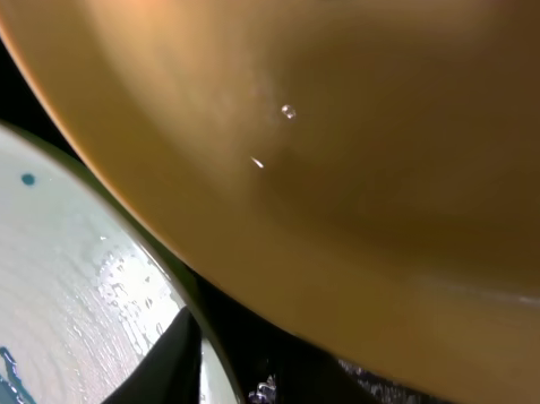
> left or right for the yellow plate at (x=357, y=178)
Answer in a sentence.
The answer is right.
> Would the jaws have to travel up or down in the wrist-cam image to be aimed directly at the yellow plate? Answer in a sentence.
I'd say up.
